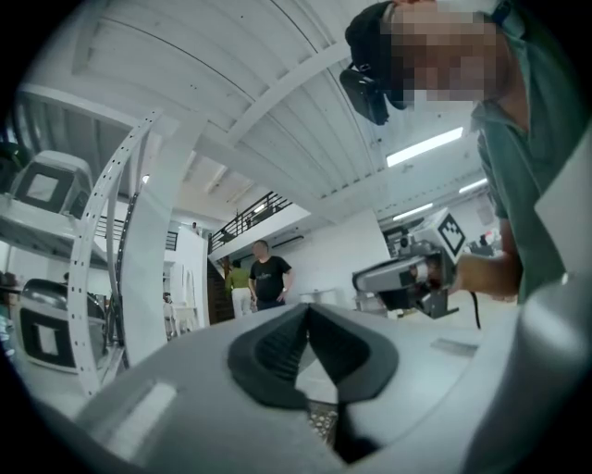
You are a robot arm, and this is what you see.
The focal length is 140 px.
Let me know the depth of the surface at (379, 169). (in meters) 2.13 metres
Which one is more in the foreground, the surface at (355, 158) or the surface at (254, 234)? The surface at (355, 158)
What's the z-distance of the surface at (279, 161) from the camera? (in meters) 1.75 metres
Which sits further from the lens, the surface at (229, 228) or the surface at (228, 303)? The surface at (229, 228)
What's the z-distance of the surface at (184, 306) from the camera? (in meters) 2.02 metres
